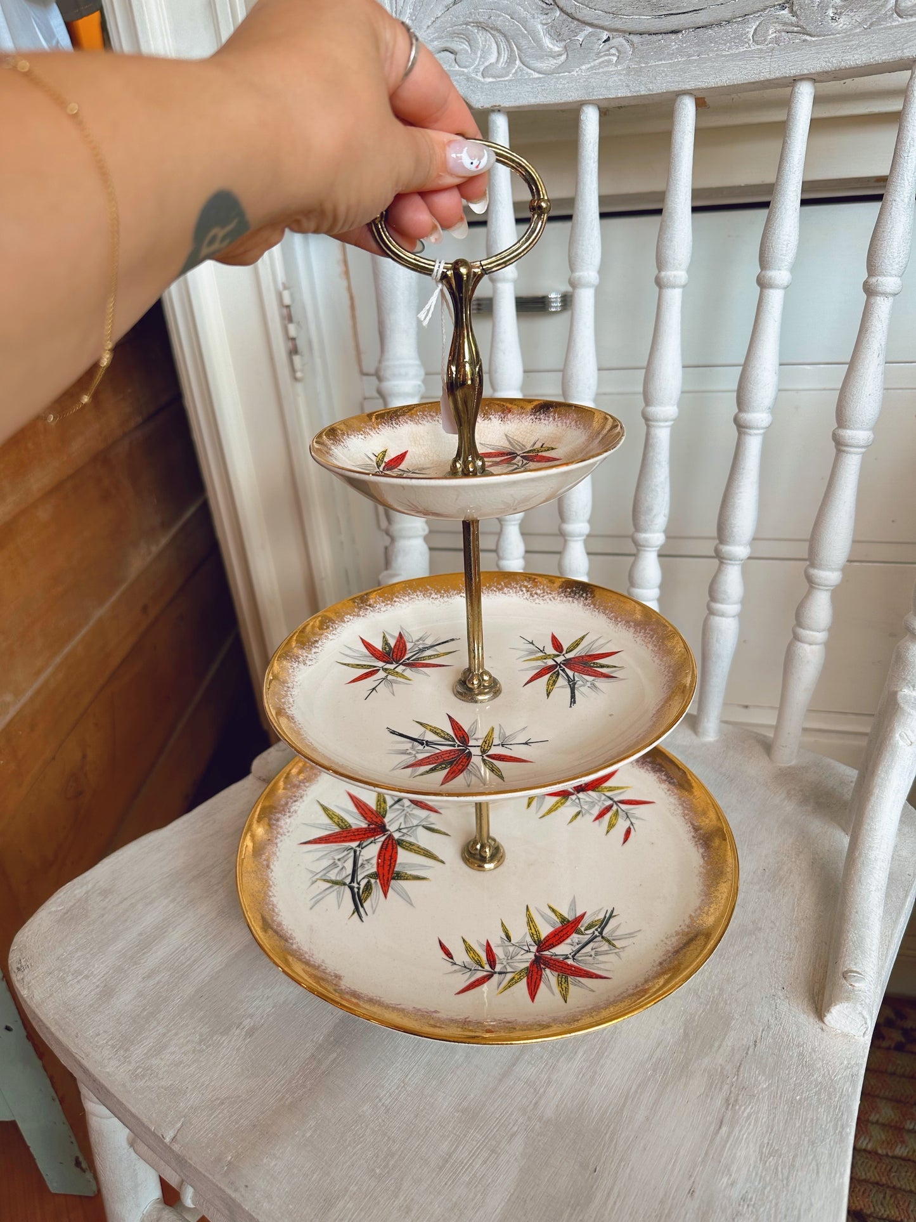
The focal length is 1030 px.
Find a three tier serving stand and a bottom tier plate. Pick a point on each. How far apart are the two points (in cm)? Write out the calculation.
Three tier serving stand: pixel (475, 741), depth ≈ 41.9 cm
Bottom tier plate: pixel (497, 928), depth ≈ 44.8 cm
Offset across the image ≈ 8.6 cm
Depth offset = 44.8 - 41.9 = 2.9 cm
Total distance = √(offset across the image² + depth offset²) = √(8.6² + 2.9²) = 9.1 cm
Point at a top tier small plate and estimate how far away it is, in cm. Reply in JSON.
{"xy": [504, 445], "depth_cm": 45.4}
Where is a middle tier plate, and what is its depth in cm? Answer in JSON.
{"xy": [506, 742], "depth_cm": 41.6}
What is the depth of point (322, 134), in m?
0.329
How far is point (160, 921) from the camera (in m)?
0.474
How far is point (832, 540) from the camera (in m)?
0.534
